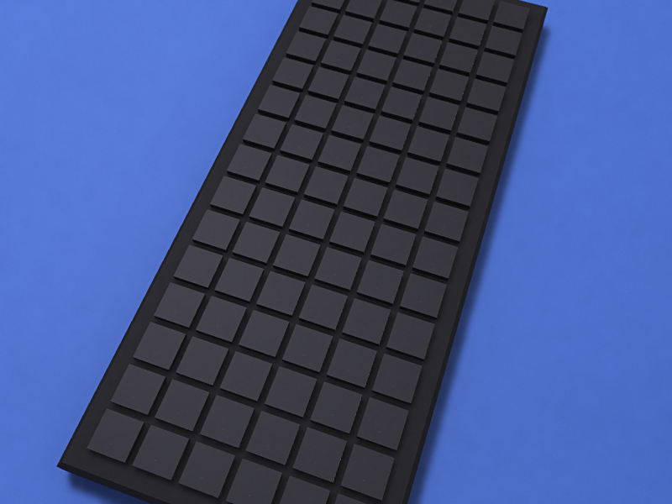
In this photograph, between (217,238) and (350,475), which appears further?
(217,238)

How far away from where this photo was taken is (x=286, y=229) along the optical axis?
30.5cm

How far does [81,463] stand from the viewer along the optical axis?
0.258 m

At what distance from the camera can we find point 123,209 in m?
0.325

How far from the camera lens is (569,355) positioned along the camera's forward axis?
0.964ft

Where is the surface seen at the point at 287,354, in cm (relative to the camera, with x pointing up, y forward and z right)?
(-4.1, 27.5, -2.0)

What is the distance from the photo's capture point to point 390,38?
35.3 centimetres

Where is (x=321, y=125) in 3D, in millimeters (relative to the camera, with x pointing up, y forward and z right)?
(61, 327, -7)

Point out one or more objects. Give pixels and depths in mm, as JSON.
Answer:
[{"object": "keyboard", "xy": [319, 265], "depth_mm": 297}]

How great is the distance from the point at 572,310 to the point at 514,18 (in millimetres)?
160

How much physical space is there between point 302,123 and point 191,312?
108mm

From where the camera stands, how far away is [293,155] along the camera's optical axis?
1.053ft

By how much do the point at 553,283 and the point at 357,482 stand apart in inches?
5.05

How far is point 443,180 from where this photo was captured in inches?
12.35

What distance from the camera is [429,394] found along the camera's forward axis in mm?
271

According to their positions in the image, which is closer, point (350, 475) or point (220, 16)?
point (350, 475)

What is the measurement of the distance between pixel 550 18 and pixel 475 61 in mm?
68

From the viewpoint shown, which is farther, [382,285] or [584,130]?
[584,130]
